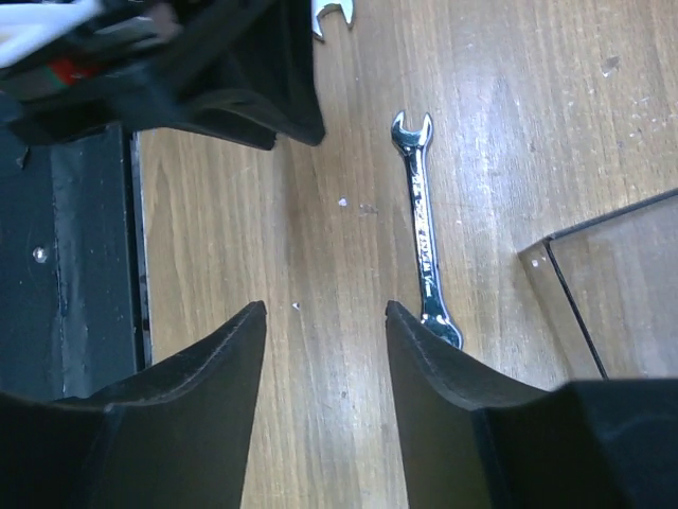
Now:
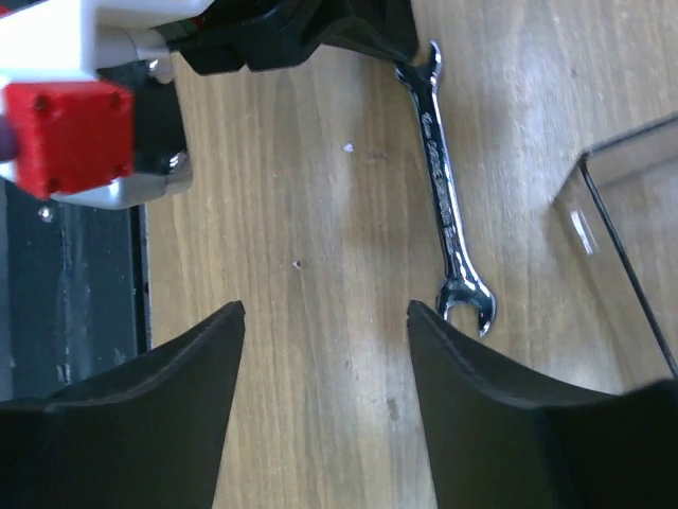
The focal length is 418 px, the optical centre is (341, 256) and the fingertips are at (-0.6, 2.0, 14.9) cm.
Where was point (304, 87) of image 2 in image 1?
[301, 147]
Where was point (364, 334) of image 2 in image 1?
[359, 367]
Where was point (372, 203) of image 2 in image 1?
[365, 252]
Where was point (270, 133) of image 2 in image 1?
[269, 185]
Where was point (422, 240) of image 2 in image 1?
[409, 285]
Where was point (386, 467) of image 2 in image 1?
[381, 484]
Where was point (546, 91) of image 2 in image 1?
[510, 162]
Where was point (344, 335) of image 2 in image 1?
[341, 369]
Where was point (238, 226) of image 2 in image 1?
[240, 270]
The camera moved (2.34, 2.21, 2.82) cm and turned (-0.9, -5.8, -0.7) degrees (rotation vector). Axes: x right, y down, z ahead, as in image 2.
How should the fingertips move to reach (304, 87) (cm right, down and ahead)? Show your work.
Match in image 1: (301, 147)
Lens distortion: small
With the camera's turn undone = (301, 147) rotated by (0.9, 5.8, 0.7) degrees = (345, 140)
Disparity in y = 140 - 87 = 53 px
Pixels from centre = 140 - 256 = -116 px
Depth = (focal length · move down - pixels from centre · move ahead) / disparity = (418 · 2.21 - (-116) · 2.82) / 53 = (923.78 - (-327.12)) / 53 = 1250.9 / 53 = 23.6 cm
Right of the camera = (x - centre x) · depth / focal length = (304 - 341) · 23.6 / 418 = -2.1 cm
Down from the camera = (y - centre y) · depth / focal length = (87 - 256) · 23.6 / 418 = -9.5 cm
From the fingertips = (right, down, depth) - fingertips = (-2.1, -9.5, 23.6) - (-0.6, 2.0, 14.9) = (-1.5, -11.5, 8.7) cm
Between the fingers? no
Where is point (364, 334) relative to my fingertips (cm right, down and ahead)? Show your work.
Match in image 1: (359, 367)
Lens distortion: small
With the camera's turn undone = (359, 367) rotated by (0.9, 5.8, 0.7) degrees = (400, 361)
Disparity in x = 400 - 364 = 36 px
Pixels from centre = 400 - 341 = 59 px
Depth = (focal length · move right - pixels from centre · move ahead) / disparity = (418 · 2.34 - 59 · 2.82) / 36 = (978.12 - 166.38) / 36 = 811.74 / 36 = 22.5 cm
Right of the camera = (x - centre x) · depth / focal length = (364 - 341) · 22.5 / 418 = 1.2 cm
Down from the camera = (y - centre y) · depth / focal length = (334 - 256) · 22.5 / 418 = 4.2 cm
From the fingertips = (right, down, depth) - fingertips = (1.2, 4.2, 22.5) - (-0.6, 2.0, 14.9) = (1.8, 2.2, 7.6) cm
Between the fingers? no
